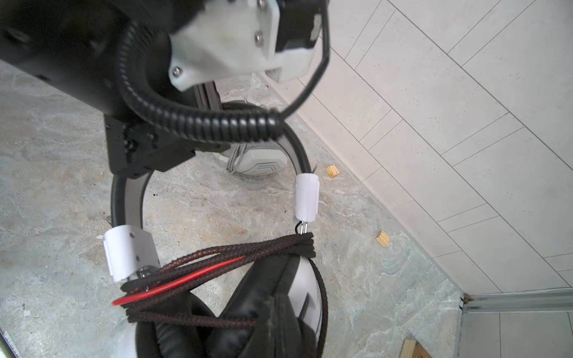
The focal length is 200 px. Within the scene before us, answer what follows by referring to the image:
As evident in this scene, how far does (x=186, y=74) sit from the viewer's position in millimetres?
109

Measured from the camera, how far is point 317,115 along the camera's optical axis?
0.660 m

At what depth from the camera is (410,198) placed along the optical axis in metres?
0.595

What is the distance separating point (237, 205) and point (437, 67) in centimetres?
51.2

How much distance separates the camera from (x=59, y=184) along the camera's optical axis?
0.340 metres

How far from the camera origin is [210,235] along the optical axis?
396 mm

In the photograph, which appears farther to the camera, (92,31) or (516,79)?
(516,79)

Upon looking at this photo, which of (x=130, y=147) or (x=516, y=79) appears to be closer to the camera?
(x=130, y=147)

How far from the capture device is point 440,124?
472mm

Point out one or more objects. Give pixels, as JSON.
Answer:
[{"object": "ear cups", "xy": [269, 278]}]

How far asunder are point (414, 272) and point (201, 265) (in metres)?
0.633

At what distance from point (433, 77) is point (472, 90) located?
0.075m

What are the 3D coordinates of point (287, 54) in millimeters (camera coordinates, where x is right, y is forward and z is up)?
(6, 117, 75)

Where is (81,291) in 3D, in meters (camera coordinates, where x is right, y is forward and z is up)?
(-0.284, 0.293, -0.134)

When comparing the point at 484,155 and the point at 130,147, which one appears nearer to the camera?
the point at 130,147

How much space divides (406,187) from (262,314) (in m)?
0.643

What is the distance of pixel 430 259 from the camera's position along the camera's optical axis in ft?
2.019

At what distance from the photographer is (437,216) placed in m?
0.570
